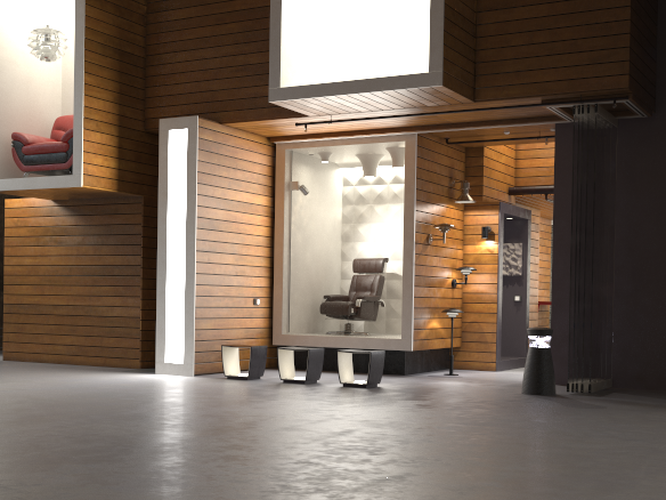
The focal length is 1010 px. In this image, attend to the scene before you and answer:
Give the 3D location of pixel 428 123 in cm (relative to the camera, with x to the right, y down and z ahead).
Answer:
(114, -150, 1227)

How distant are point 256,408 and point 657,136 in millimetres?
5742

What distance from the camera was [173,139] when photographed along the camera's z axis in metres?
12.2

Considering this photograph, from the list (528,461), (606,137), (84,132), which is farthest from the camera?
(84,132)

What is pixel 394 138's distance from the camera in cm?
1275

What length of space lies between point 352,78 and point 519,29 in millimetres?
2454

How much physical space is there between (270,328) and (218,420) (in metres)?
5.85

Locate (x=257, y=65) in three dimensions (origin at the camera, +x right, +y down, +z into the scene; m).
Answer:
(-0.91, -2.20, 12.25)

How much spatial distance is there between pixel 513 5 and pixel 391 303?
5.05 metres

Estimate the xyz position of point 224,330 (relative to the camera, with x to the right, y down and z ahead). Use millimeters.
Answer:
(-1352, 998, 12457)

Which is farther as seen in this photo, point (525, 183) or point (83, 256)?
point (525, 183)

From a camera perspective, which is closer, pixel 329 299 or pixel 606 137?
pixel 606 137

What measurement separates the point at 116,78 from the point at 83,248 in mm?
2348

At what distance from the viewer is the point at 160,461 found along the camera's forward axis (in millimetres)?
5628

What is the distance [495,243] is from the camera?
13864mm

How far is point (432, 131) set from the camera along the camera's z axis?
12.4 meters

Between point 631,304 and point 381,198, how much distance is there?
4361 millimetres

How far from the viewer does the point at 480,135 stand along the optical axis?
13.1 m

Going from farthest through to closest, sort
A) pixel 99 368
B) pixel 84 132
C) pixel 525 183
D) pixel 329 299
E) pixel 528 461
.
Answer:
1. pixel 525 183
2. pixel 329 299
3. pixel 99 368
4. pixel 84 132
5. pixel 528 461

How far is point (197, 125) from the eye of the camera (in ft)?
39.4

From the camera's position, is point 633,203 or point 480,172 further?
point 480,172

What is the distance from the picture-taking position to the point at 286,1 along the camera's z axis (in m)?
11.1

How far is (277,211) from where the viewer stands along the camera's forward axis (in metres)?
13.5
